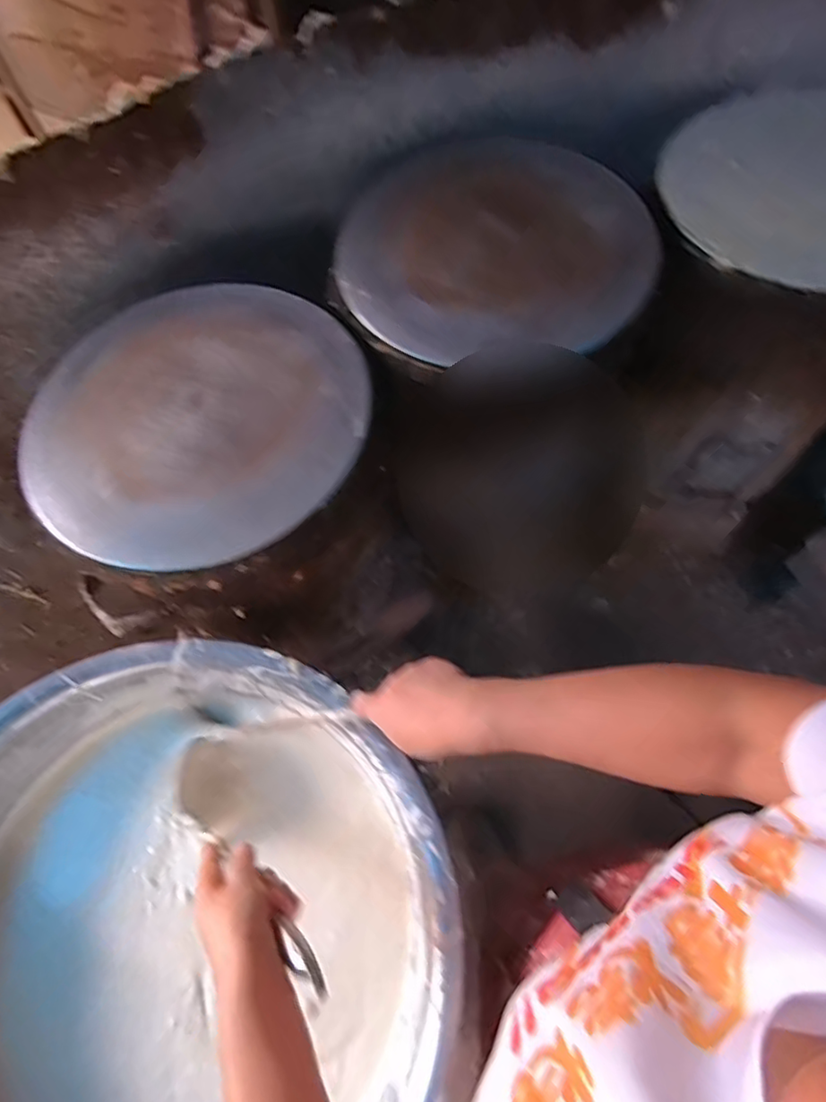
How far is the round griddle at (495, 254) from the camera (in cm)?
70.8
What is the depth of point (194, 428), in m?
0.625
